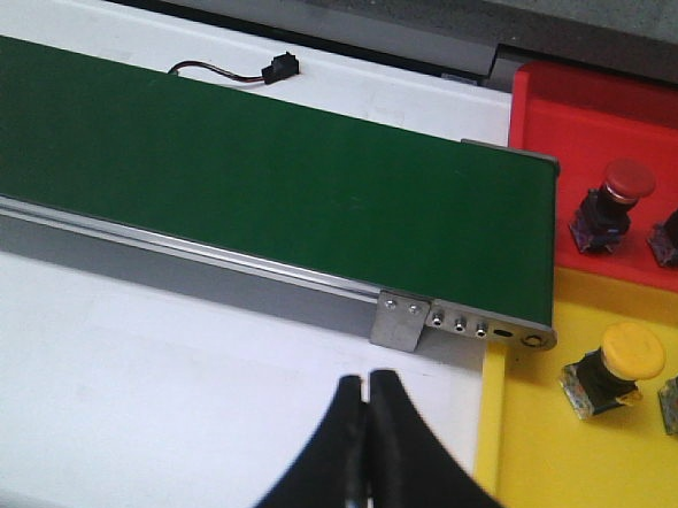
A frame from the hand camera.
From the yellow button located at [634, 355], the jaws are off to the left as seen in the photo.
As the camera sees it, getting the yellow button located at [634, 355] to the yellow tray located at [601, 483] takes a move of 1 cm to the left, 9 cm down and 3 cm forward.
